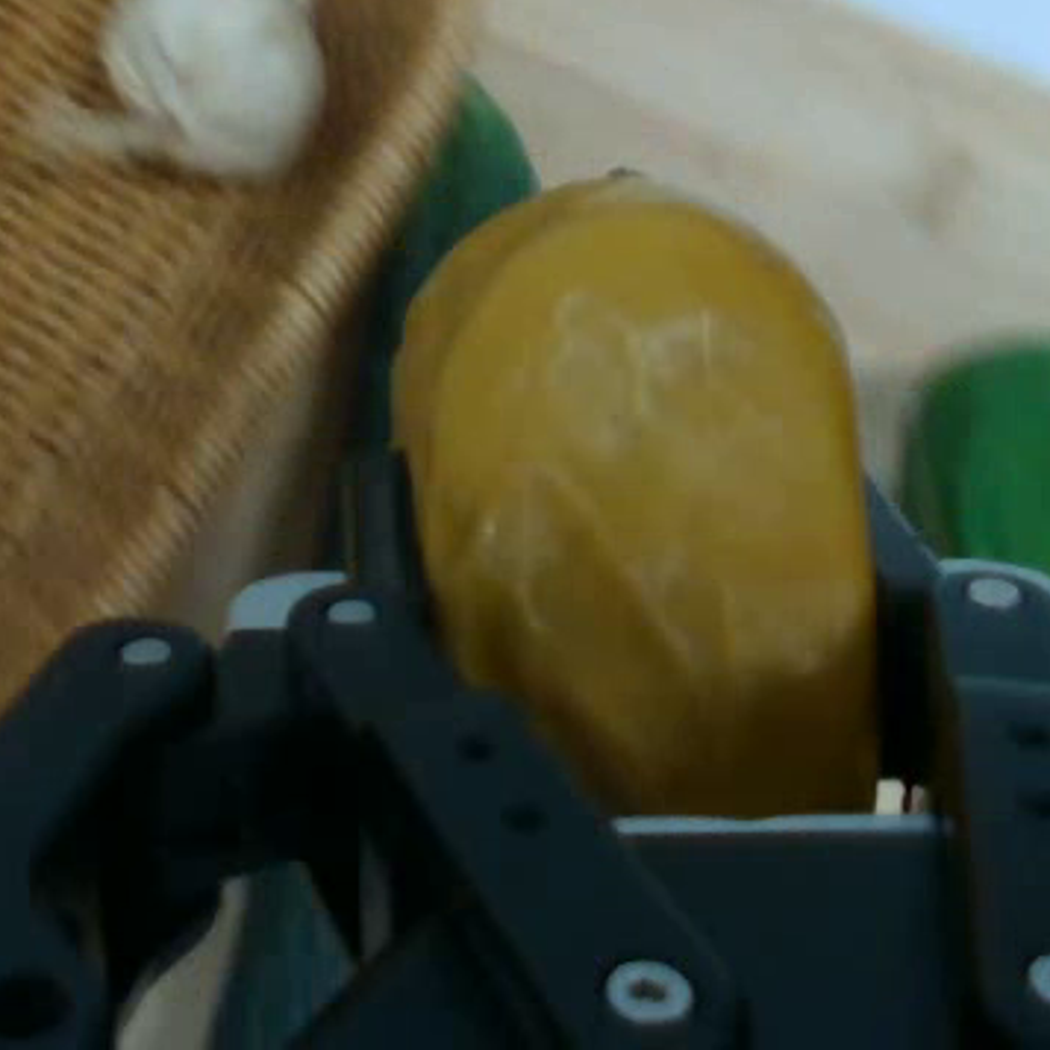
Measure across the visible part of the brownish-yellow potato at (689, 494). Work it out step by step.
Physical size ≈ 4.1 cm
Endpoints: (410, 507), (862, 486)
Apparent size = √((862 - 410)² + (507 - 486)²) = 452 px
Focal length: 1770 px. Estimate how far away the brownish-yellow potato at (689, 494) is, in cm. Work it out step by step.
Distance from the camera = focal length × physical size / apparent size = 1770 × 4.1 / 452 = 16.1 cm
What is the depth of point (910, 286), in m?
0.406
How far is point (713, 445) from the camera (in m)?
0.157
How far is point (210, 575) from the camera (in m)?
0.390
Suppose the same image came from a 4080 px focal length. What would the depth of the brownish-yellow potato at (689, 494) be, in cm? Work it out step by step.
Distance from the camera = focal length × physical size / apparent size = 4080 × 4.1 / 452 = 37.0 cm
